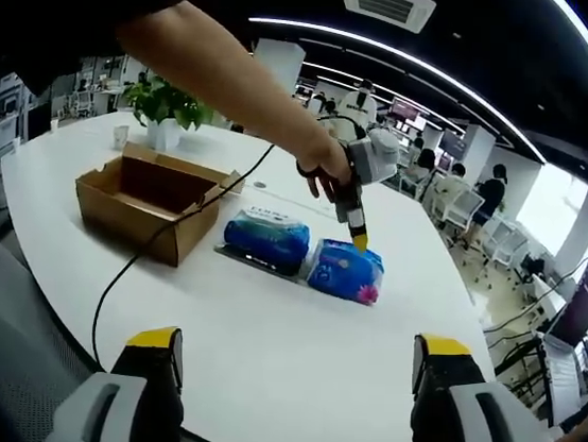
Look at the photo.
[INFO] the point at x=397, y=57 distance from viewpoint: 11.5 ft
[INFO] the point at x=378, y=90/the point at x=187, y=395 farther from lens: the point at x=378, y=90
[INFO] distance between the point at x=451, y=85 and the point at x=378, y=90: 7.3 ft
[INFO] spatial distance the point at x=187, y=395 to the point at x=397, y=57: 18.1 ft
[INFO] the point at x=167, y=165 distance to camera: 1.8 ft
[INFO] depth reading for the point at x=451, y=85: 11.2 ft
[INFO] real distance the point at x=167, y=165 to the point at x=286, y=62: 18.6 ft
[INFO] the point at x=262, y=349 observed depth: 0.8 ft
